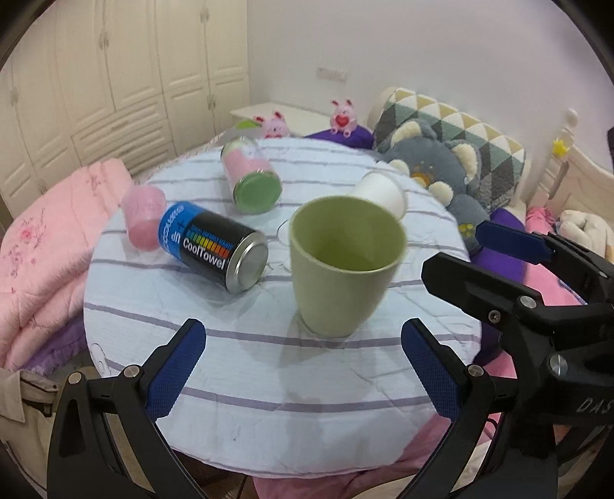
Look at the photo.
Which side of the pink cup seen at [142, 217] would you tap to send it toward the middle of the picture, right or left?
A) right
B) left
Answer: B
If the wrist turned the camera toward the pink cup seen at [142, 217], would it be turning right or left?
A) right
B) left
Answer: B
